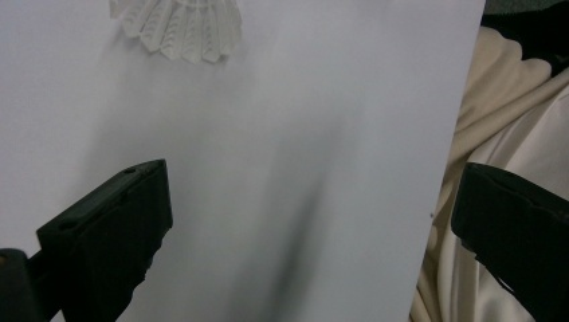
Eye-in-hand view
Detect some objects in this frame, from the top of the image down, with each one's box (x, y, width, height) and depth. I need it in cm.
- white shuttlecock: [110, 0, 132, 63], 17.3 cm
- beige cloth: [409, 28, 160, 294], 23.9 cm

